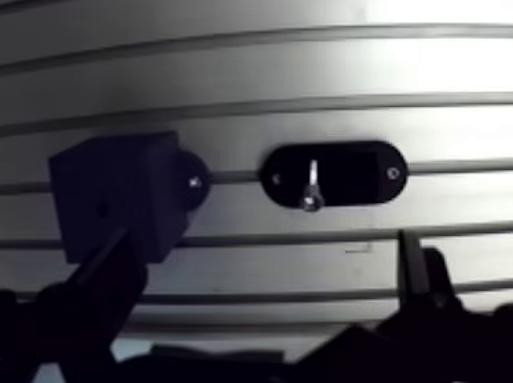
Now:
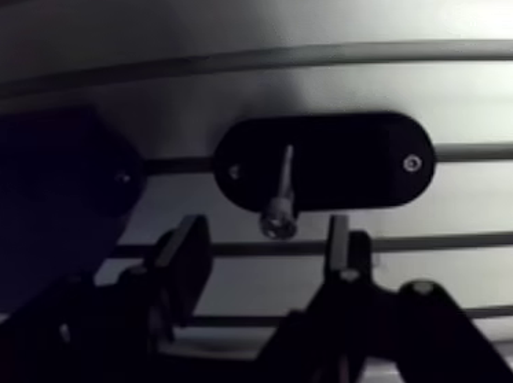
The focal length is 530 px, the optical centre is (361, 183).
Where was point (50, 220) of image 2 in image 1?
[152, 200]
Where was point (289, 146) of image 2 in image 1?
[313, 160]
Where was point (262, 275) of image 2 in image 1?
[287, 259]
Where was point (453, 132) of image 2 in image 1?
[419, 153]
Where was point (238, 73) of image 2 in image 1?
[279, 114]
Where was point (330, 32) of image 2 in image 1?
[340, 88]
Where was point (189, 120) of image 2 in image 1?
[243, 145]
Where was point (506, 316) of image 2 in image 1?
[465, 293]
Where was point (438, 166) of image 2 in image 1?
[409, 177]
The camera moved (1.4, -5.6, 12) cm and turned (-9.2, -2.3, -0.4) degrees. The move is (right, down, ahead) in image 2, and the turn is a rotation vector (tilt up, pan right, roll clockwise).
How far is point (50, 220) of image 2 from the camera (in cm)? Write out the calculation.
In image 1: (152, 200)
Lens distortion: too large to triangulate
Estimated depth ≈ 19.5 cm
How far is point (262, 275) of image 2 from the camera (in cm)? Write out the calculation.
In image 1: (287, 259)
Lens distortion: small
With the camera's turn undone = (287, 259) rotated by (9.2, 2.3, 0.4) degrees = (309, 173)
Disparity in y = 173 - 275 = -102 px
Pixels from centre = 173 - 183 = -10 px
Depth = (focal length · move down - pixels from centre · move ahead) / disparity = (530 · (-5.6) - (-10) · 12) / (-102) = (-2968 - (-120)) / (-102) = -2848 / (-102) = 27.9 cm
